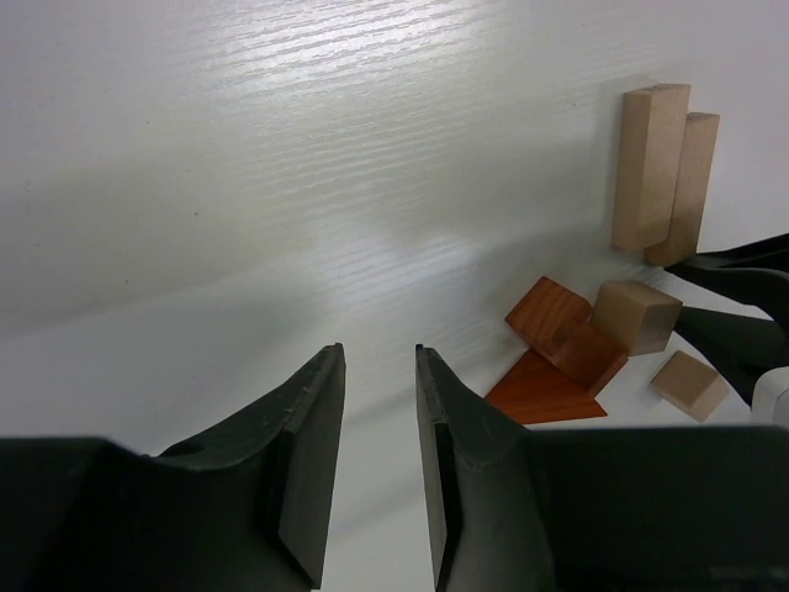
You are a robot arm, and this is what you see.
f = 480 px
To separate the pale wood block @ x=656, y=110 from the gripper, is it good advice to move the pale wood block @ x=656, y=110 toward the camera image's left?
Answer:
no
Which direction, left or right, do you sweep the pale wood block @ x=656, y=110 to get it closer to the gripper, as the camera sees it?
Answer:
left
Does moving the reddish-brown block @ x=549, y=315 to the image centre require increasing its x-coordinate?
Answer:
no
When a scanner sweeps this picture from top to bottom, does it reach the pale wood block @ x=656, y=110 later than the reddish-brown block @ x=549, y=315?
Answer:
no
